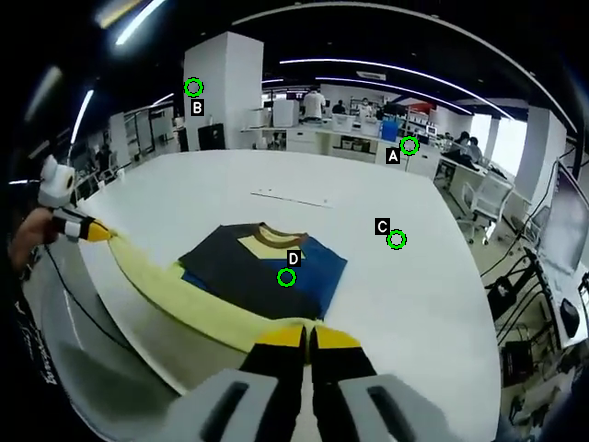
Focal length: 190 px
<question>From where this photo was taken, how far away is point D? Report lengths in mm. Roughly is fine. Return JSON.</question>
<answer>{"result_mm": 352}</answer>
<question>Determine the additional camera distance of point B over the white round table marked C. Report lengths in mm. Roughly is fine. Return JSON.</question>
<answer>{"result_mm": 1697}</answer>
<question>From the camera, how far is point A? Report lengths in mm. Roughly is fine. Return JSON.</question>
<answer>{"result_mm": 1988}</answer>
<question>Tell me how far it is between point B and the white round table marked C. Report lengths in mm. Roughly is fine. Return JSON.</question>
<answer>{"result_mm": 3666}</answer>
